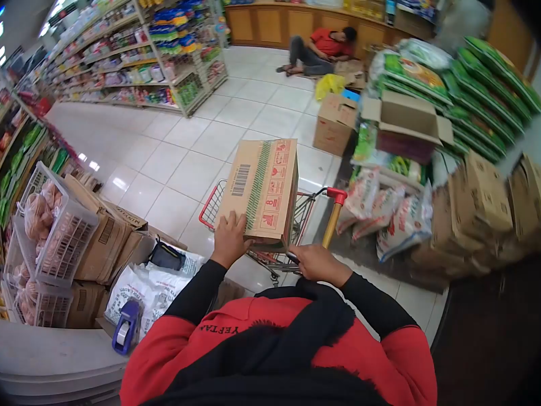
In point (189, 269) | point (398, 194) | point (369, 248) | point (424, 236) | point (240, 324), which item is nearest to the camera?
point (240, 324)

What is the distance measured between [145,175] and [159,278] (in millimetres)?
1573

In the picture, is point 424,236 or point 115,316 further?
point 424,236

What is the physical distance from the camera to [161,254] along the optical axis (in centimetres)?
73.7

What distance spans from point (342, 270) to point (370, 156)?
3.389 ft

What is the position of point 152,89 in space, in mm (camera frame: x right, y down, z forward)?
(-1412, -1375, 1935)

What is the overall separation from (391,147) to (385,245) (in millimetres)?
640

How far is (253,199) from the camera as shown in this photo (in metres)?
0.599

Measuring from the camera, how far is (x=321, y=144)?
167.7 centimetres

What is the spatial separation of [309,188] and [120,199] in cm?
186.5

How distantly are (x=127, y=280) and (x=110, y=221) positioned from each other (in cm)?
23.8

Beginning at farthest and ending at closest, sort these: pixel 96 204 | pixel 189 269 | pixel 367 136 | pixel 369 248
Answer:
pixel 369 248
pixel 367 136
pixel 189 269
pixel 96 204

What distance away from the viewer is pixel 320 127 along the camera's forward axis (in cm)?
153.1

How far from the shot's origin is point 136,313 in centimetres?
50.8

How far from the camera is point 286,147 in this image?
66.5 cm

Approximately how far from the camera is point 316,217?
1.464 m

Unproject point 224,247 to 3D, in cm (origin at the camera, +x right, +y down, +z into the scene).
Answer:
(-10.7, 10.5, 47.3)

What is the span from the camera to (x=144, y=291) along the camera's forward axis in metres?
0.594

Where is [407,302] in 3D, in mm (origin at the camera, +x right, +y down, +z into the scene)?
(972, 697, 1102)

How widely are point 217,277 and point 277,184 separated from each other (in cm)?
31.4

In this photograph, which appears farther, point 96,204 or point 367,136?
point 367,136

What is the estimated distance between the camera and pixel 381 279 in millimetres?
1271

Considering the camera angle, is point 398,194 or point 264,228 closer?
point 264,228
